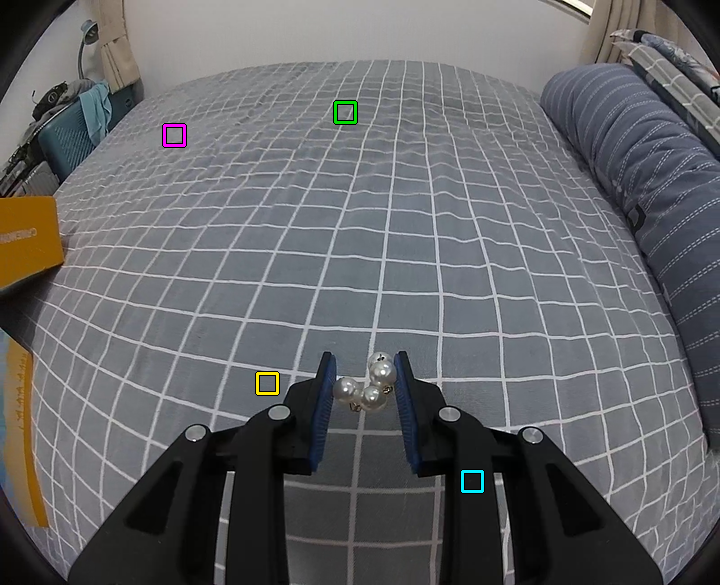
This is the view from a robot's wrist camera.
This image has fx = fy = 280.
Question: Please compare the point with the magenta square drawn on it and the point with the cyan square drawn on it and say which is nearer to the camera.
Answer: The point with the cyan square drawn on it

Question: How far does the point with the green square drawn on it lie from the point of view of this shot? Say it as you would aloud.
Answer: Four hundred sixty-eight millimetres

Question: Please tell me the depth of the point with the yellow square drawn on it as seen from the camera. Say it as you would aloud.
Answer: One hundred seventy-three millimetres

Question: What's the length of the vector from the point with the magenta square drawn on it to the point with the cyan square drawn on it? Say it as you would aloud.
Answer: Seven hundred seventy-seven millimetres

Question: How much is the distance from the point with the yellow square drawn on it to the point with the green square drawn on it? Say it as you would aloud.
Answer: Five hundred fifteen millimetres

